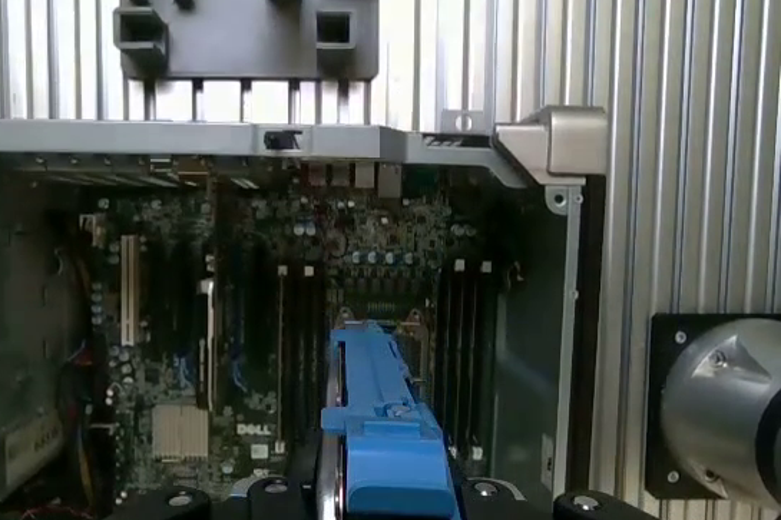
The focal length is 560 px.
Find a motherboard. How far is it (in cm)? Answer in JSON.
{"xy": [197, 265], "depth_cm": 44.8}
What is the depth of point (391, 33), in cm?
45.0
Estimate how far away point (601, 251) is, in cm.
29.6
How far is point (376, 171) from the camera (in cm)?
41.6
